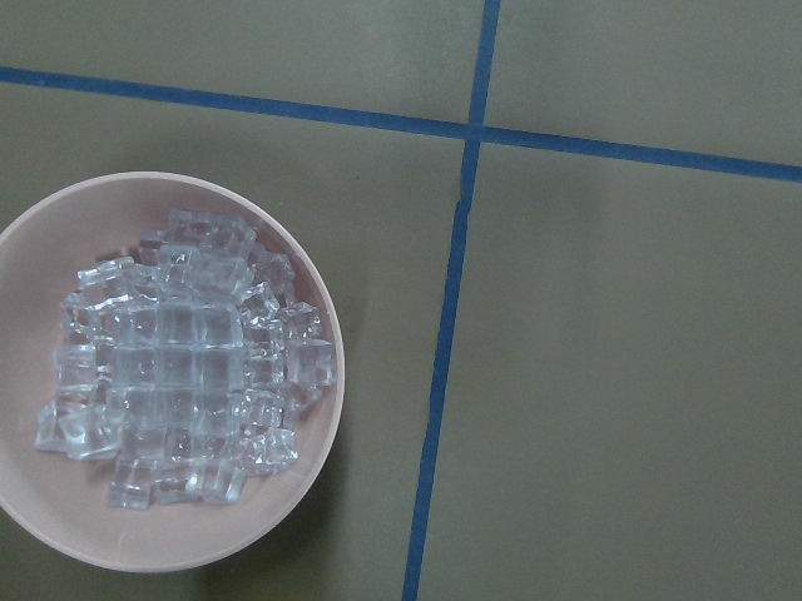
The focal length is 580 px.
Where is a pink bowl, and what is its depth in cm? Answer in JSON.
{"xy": [93, 219], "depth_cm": 31.7}
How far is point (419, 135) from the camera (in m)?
0.380
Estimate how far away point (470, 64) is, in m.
0.379
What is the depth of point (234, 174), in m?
0.384
